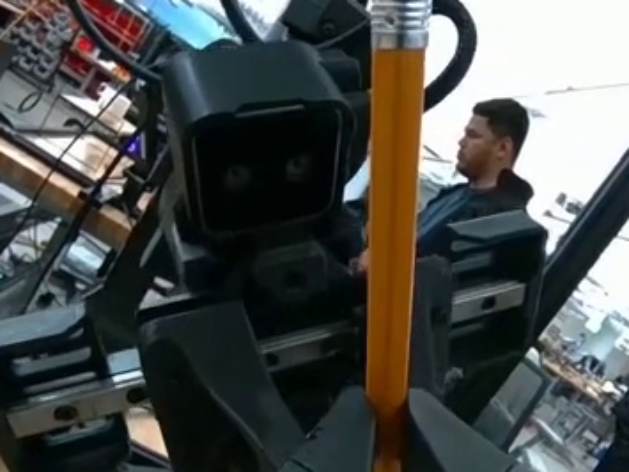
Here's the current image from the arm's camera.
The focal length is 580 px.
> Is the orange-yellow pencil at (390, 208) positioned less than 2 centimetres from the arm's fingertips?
Nope
